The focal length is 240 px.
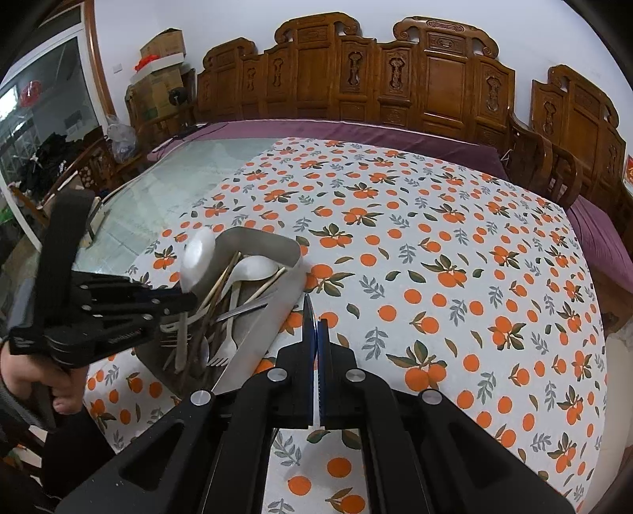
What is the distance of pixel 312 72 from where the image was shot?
3.404 ft

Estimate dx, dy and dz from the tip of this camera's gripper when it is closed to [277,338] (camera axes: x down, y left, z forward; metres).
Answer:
(0.042, 0.043, 0.129)

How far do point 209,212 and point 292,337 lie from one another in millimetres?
312

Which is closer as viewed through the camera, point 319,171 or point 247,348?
point 247,348

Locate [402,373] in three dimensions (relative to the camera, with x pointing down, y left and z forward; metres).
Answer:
(0.107, -0.088, 0.218)

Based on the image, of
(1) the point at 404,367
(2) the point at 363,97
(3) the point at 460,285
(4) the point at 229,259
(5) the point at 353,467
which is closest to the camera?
(5) the point at 353,467

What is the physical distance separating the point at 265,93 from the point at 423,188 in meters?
1.34

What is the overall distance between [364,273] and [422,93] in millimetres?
1100

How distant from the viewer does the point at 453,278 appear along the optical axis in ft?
0.93

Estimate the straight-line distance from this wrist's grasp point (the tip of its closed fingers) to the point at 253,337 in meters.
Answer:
0.11

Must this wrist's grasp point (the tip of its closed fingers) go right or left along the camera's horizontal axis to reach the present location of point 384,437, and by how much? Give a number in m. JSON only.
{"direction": "right", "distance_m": 0.017}

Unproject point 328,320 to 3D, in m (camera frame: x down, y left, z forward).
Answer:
(0.060, -0.015, 0.268)

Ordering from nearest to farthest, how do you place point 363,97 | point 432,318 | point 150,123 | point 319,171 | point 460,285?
point 432,318, point 460,285, point 319,171, point 363,97, point 150,123

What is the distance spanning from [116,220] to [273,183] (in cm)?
48.1

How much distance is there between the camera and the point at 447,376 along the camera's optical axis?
20.7cm

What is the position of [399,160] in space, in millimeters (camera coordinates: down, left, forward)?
(-253, -201, 516)

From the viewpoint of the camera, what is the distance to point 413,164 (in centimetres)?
49.7

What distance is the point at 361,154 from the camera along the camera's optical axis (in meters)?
0.55

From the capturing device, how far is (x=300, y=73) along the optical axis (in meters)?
1.07

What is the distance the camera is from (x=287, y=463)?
0.554 ft

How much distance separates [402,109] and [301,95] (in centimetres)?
58.2

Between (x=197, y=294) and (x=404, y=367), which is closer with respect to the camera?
(x=404, y=367)

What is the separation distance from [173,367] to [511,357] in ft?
1.30

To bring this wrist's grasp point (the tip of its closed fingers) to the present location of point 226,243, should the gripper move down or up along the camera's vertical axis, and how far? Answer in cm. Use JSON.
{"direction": "up", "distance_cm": 6.8}

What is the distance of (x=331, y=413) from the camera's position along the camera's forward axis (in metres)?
0.07

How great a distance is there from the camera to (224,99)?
136.5cm

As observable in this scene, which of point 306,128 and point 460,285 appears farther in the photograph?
point 306,128
